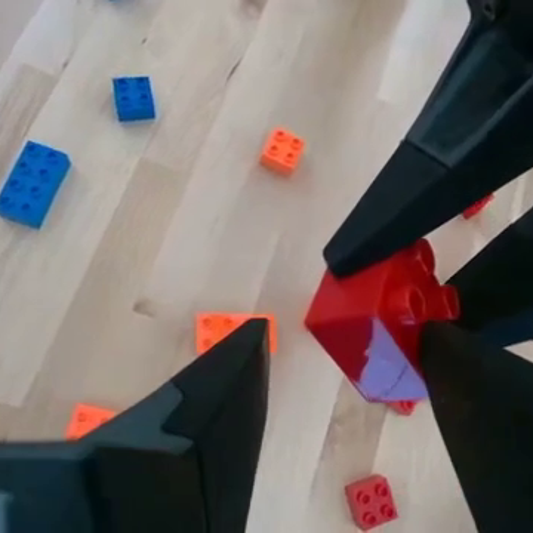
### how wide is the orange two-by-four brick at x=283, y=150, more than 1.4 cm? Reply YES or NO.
YES

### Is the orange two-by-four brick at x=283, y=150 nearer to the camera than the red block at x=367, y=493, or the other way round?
The red block

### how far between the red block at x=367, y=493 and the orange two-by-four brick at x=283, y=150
Roughly 30.8 cm

